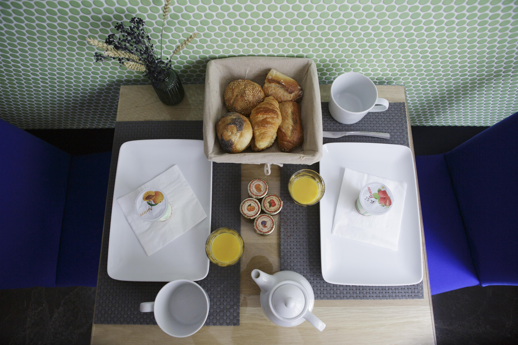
the gray woven placemat at (222, 214) maximum length: 438 mm.
further back: the white teapot or the bread basket: The bread basket.
the white paper napkin at (178, 215) width, estimated: 164 mm.
the white paper napkin at (178, 215) depth (from camera): 661 mm.
width across the white square plate at (178, 249): 213 mm.
the white square plate at (178, 249) max extent: 310 mm.
